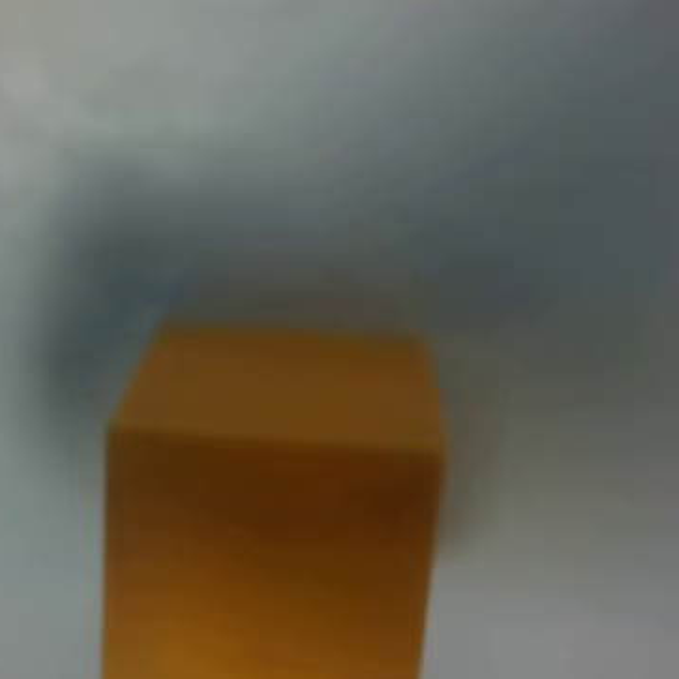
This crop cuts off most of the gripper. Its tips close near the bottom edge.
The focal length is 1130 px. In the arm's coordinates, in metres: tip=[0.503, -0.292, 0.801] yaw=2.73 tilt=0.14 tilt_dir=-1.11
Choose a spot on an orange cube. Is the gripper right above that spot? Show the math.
Orange cube: pixel (274, 529)
Going straight down, the gripper lands at: (249, 567)
Error right in the picture ≈ 0.003 m
Error up in the picture ≈ 0.005 m
Picture right, in the arm's axes = (cos(yaw), sin(yaw)) = (cos(2.73), sin(2.73)) = (-0.916, 0.400)
Picture up, in the arm's axes = (-sin(yaw), cos(yaw)) = (-0.400, -0.916)
Move = error right × picture right + error up × picture up = 0.003 × (-0.916, 0.400) + 0.005 × (-0.400, -0.916) = (-0.005, -0.003) m
New position = tip + move = (0.503, -0.292) + (-0.005, -0.003) = (0.498, -0.295) m
Length of the move = √((-0.005)² + (-0.003)²) = 0.006 m
Lined up (within 0.02 m)? 0.006 < 0.02, so yes
